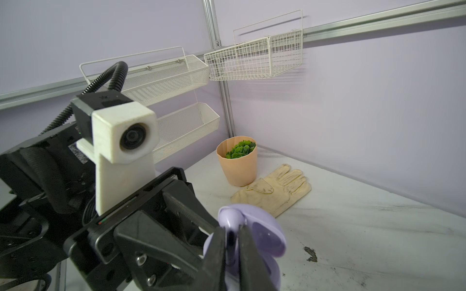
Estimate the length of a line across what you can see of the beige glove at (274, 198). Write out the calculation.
True span: about 12.5 cm
Opposite edges: (261, 178), (282, 211)
Apparent span = sqrt((282 - 261)^2 + (211 - 178)^2) = 39 px
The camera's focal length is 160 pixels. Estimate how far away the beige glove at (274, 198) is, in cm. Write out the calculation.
Distance from the camera = focal length * true span / apparent span = 160 * 12.5 / 39 = 51.3 cm
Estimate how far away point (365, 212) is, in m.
0.40
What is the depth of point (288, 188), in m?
0.50
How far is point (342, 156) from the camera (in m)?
0.52
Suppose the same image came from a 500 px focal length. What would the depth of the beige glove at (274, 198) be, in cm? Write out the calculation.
Distance from the camera = focal length * true span / apparent span = 500 * 12.5 / 39 = 160.3 cm
